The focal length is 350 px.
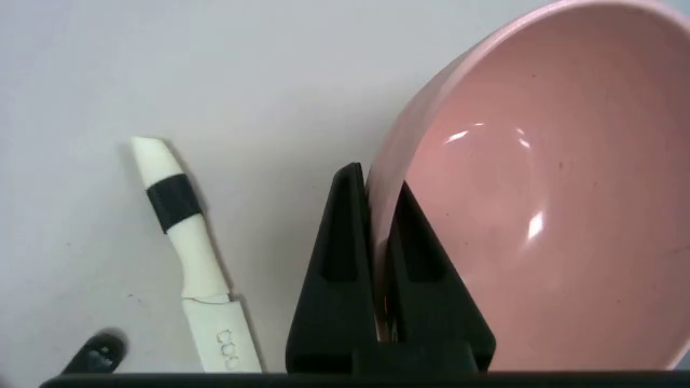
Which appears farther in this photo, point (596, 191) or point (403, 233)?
point (596, 191)

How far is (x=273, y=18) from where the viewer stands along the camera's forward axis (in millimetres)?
281

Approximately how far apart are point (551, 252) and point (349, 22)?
0.789 feet

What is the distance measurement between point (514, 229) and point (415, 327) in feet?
0.390

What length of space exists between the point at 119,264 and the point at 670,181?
0.271 meters

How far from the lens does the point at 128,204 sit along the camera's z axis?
21.5 centimetres

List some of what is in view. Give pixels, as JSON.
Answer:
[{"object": "black band", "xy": [174, 202]}]

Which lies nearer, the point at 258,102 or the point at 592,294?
the point at 592,294

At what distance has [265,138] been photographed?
9.86 inches

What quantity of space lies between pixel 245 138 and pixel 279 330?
12.9 cm

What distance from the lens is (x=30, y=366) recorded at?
7.17 inches

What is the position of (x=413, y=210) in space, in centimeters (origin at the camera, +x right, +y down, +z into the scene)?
(1.9, 0.3, 9.4)

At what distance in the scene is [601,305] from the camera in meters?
0.151

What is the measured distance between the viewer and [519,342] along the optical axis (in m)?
0.150

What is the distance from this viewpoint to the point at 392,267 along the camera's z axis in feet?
0.264

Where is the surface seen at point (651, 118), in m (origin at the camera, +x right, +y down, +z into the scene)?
(0.117, -0.030, 0.132)

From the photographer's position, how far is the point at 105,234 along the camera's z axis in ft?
0.681
